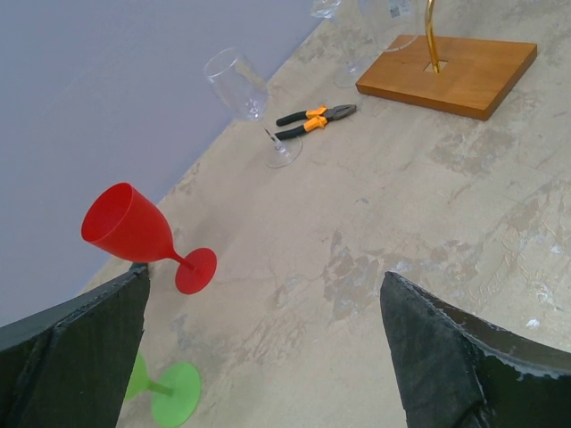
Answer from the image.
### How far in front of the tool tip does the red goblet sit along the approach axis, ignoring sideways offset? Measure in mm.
around 197 mm

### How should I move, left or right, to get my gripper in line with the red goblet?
left

